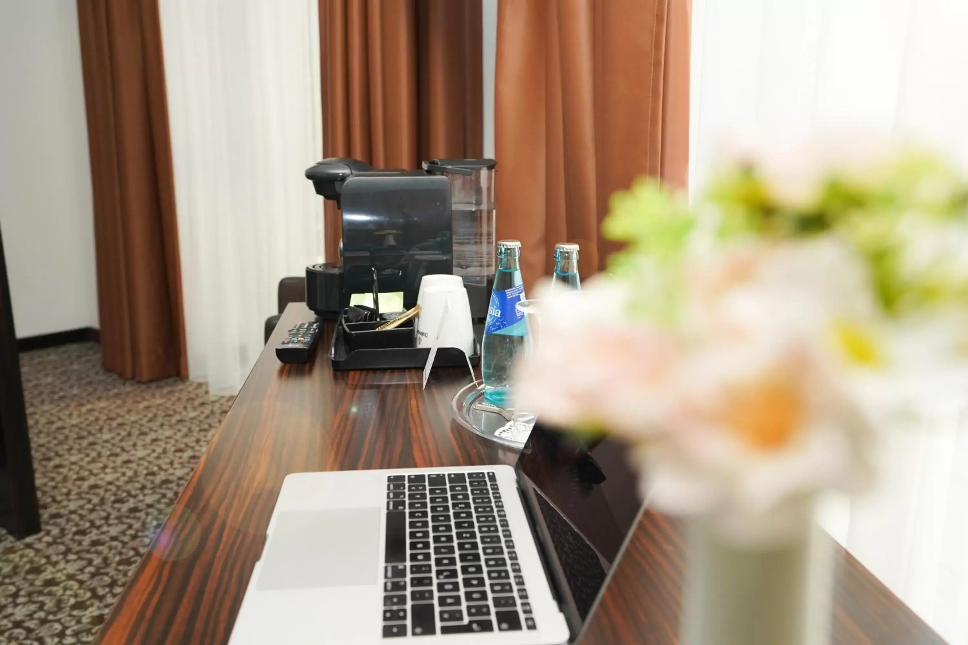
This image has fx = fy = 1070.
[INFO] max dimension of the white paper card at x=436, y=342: 0.1 m.
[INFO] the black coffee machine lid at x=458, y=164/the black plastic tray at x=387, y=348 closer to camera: The black plastic tray.
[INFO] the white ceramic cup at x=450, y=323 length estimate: 0.1 m.
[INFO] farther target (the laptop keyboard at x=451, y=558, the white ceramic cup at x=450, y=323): The white ceramic cup.
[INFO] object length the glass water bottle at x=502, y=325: 0.2 m.
